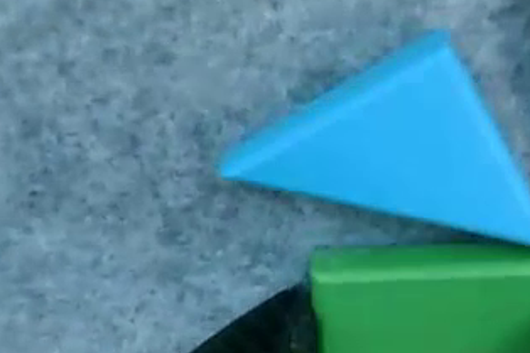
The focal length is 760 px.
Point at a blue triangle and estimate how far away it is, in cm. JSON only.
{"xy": [400, 141], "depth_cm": 9.7}
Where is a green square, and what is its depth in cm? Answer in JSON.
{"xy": [431, 330], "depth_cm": 11.2}
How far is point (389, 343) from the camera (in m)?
0.11
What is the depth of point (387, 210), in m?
0.10
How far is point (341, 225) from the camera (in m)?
0.11
